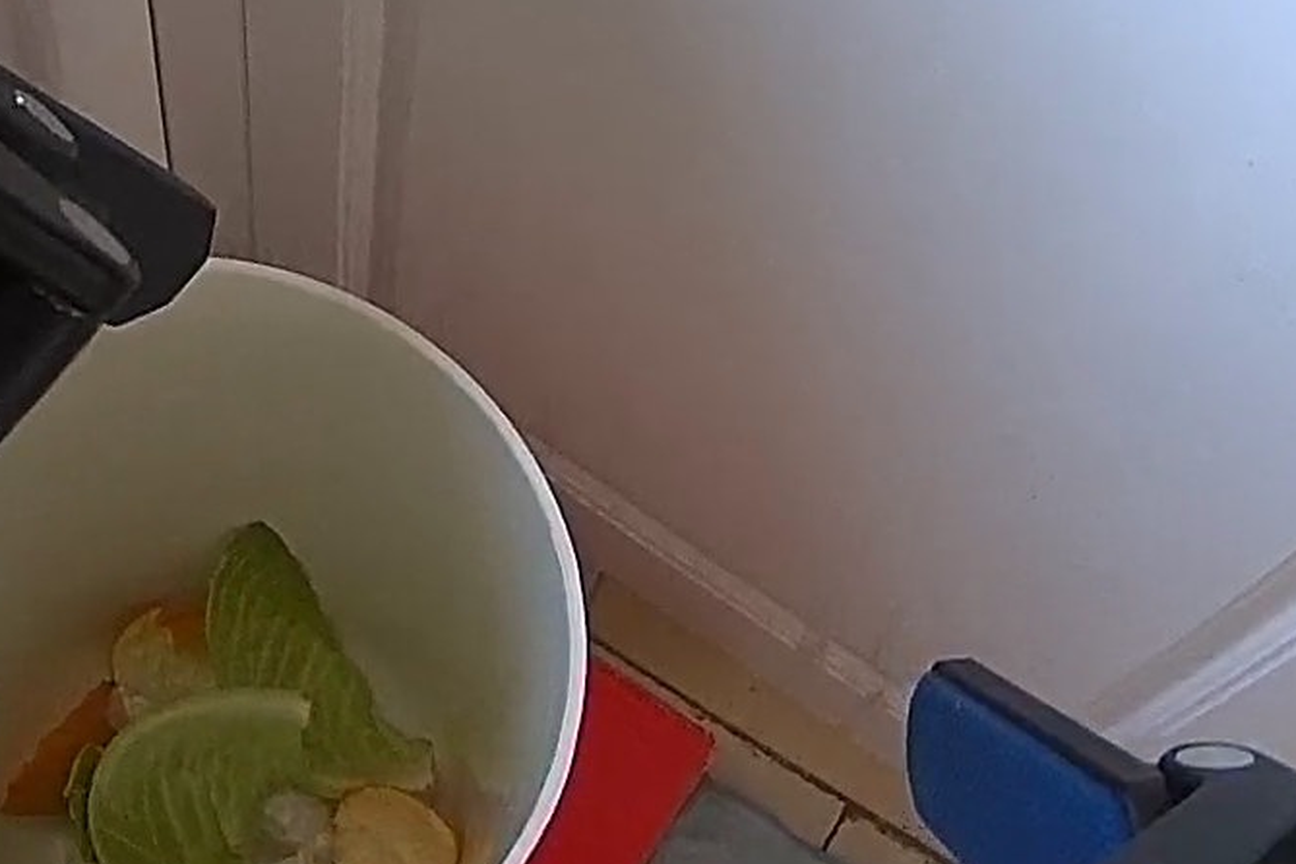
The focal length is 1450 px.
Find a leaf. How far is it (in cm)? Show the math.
Pixel: (268, 622)
Opposite edges: (217, 562), (373, 782)
Span in the image = √((373 − 217)² + (782 − 562)²) = 270 px
Actual span ≈ 11.5 cm
Depth = focal length × actual span ÷ span in the image = 1450 × 11.5 ÷ 270 = 61.8 cm
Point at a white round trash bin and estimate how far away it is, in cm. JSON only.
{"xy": [279, 403], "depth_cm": 49.8}
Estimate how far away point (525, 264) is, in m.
0.646
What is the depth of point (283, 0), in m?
0.620
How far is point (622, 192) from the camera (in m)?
0.565
